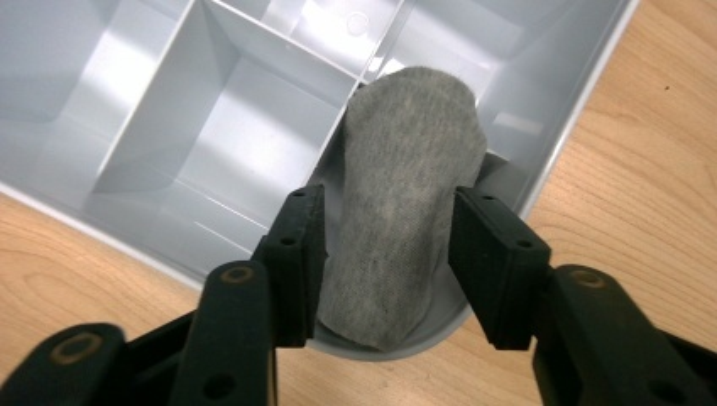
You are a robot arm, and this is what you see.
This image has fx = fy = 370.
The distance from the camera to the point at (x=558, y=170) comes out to 18.5 cm.
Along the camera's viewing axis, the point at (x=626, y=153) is 18.6 cm out.
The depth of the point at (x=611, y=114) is 18.6 cm.
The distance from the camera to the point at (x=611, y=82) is 18.5 cm.
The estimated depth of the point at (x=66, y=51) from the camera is 15.8 cm.
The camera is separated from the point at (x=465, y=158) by 10.9 cm.
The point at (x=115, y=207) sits 12.0 cm from the camera.
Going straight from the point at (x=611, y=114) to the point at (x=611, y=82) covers 1.6 cm.
